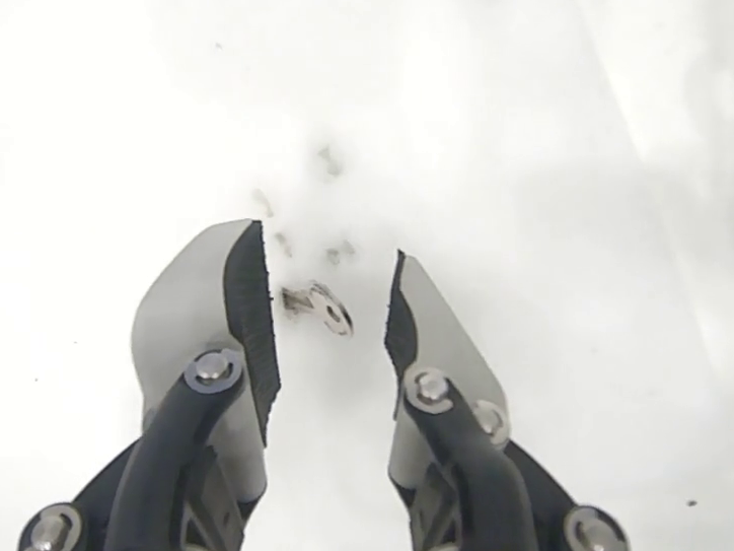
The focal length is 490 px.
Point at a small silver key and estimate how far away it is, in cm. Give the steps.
Location: (319, 307)
Endpoints: (280, 289), (351, 318)
Apparent span = √((351 − 280)² + (318 − 289)²) = 77 px
Actual span ≈ 2.7 cm
Depth = focal length × actual span ÷ apparent span = 490 × 2.7 ÷ 77 = 17.2 cm
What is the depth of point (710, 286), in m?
0.153
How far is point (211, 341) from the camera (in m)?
0.092
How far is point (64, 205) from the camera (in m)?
0.170
